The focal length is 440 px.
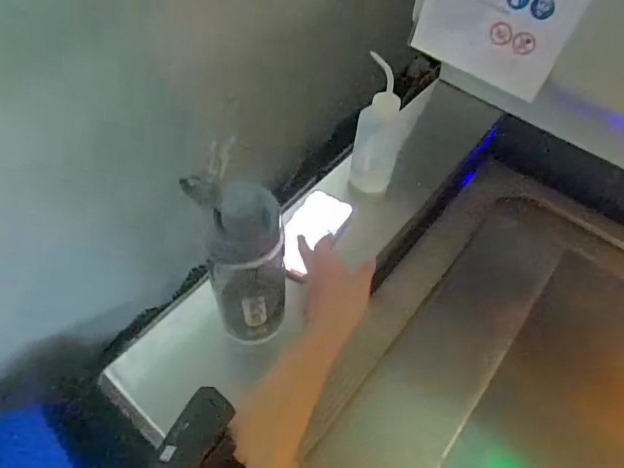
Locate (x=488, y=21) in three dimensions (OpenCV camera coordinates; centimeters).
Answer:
(25.5, -30.6, 63.2)

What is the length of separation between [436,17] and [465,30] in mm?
50

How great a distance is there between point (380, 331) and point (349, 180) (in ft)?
0.861

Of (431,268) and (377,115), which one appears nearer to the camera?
(377,115)

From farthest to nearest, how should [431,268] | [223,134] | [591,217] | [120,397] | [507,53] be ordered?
[223,134] > [591,217] > [431,268] > [507,53] > [120,397]

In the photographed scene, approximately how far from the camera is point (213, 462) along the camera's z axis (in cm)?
34.4

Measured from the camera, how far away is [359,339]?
67.3 cm

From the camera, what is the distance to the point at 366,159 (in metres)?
0.716

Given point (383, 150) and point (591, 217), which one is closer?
point (383, 150)

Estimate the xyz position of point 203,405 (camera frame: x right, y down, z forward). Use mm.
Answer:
(-89, 140, 358)

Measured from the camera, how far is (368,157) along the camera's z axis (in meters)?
0.712

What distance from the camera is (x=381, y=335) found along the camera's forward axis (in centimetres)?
69.1

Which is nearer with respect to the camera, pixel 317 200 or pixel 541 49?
pixel 541 49

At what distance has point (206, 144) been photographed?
143.2 cm

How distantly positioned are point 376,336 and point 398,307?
6.6cm

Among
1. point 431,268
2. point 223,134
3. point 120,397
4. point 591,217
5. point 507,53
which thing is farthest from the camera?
point 223,134

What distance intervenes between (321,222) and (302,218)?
3.0 cm

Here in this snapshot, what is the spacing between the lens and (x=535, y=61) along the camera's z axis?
23.96 inches

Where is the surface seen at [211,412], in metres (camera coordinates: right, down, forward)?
(-0.082, 0.146, 0.358)

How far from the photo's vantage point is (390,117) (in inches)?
26.17

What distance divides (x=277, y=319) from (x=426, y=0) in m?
0.526

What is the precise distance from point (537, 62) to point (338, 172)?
0.342 meters

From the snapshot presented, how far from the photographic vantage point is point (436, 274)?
0.786m
